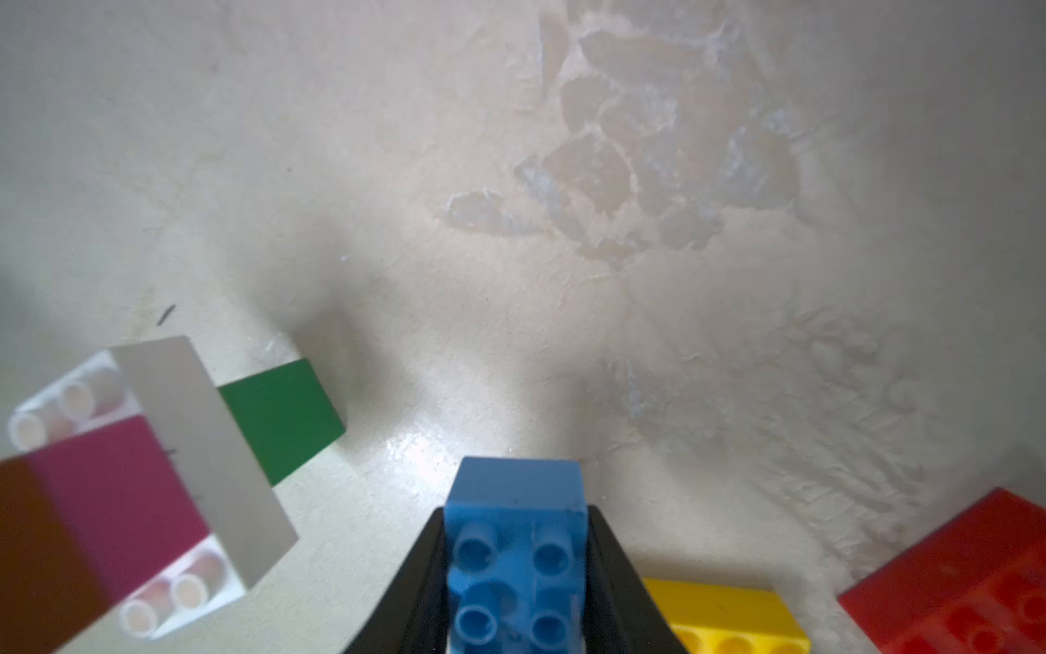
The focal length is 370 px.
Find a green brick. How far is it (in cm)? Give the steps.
Location: (285, 414)
Opposite edges: (262, 372), (309, 458)
Size in pixels = sqrt((309 - 262)^2 + (458 - 372)^2) = 98 px
Physical size: about 3.1 cm
Distance from the camera = focal length * physical size / size in pixels = 370 * 3.1 / 98 = 11.7 cm
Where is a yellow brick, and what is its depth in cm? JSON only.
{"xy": [724, 621], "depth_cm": 12.2}
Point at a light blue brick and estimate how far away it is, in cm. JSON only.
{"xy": [517, 509], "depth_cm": 8.7}
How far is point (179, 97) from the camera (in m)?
0.14
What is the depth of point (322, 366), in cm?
14.4
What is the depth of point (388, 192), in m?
0.13
